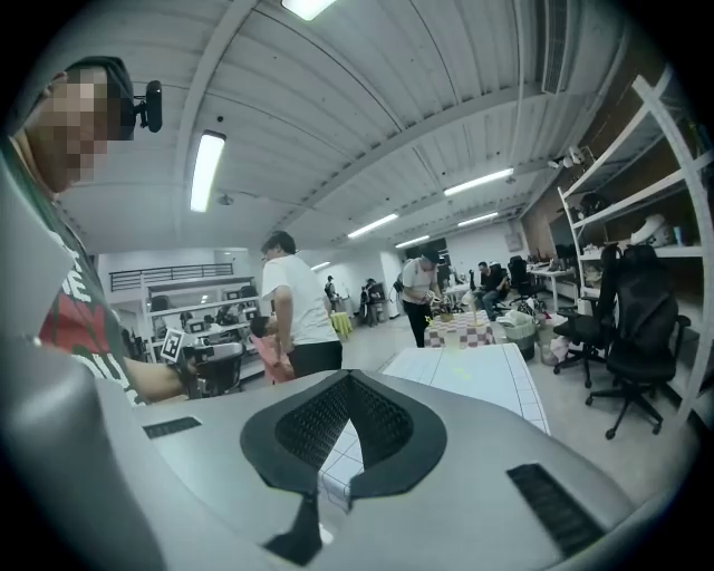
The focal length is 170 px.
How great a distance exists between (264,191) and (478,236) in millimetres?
5985

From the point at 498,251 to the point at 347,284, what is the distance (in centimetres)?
511.1

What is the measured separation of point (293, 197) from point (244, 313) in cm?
220.1

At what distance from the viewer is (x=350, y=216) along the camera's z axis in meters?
3.810

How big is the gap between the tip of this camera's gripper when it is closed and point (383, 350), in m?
3.174

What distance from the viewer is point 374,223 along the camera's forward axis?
3.411 meters

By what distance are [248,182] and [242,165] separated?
333 millimetres

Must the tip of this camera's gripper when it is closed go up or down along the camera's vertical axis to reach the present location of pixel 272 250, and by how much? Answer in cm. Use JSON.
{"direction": "up", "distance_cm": 31.4}

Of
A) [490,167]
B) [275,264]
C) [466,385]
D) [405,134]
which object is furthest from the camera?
[490,167]

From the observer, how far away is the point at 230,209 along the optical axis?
7.616 ft

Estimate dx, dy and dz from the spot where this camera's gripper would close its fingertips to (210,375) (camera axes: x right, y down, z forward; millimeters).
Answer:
(-286, 126, 154)

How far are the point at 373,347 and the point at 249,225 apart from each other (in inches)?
141.84

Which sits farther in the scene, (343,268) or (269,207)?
(343,268)

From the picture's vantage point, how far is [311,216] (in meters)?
3.408

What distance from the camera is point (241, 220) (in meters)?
2.768

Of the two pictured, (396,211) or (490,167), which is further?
(396,211)

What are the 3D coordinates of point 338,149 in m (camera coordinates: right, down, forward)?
(-0.183, -1.730, 1.754)

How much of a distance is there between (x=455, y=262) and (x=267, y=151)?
5.870 m

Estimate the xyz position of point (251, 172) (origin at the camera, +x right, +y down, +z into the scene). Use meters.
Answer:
(-1.315, -1.501, 1.729)

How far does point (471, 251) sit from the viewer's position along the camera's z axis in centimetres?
485.7

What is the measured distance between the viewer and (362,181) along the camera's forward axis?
2522 mm

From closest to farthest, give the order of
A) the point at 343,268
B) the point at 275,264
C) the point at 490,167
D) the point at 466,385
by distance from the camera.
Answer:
1. the point at 466,385
2. the point at 275,264
3. the point at 490,167
4. the point at 343,268

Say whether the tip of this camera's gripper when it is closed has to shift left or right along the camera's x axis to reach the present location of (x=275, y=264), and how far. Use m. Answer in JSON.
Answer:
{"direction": "left", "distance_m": 0.446}

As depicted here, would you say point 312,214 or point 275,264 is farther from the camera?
point 312,214

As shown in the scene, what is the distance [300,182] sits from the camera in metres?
2.226

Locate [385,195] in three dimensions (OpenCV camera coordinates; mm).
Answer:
(650, -1868, 3114)

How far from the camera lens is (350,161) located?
1.993m
